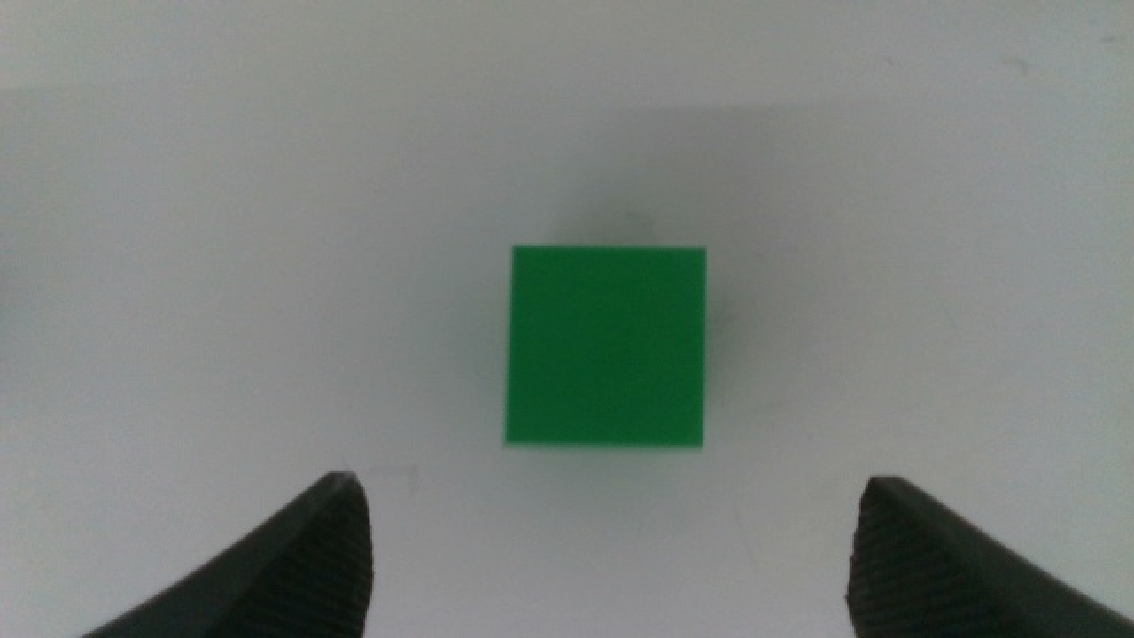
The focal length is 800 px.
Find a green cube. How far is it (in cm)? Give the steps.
Pixel: (608, 302)
Endpoints: (604, 443), (608, 248)
Span in pixels = √((608 - 604)² + (443 - 248)²) = 195 px
Actual span ≈ 5.0 cm
Depth = focal length · actual span / span in pixels = 800 · 5.0 / 195 = 20.5 cm
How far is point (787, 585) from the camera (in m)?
0.244
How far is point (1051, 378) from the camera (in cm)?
24.6
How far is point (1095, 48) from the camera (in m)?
0.254
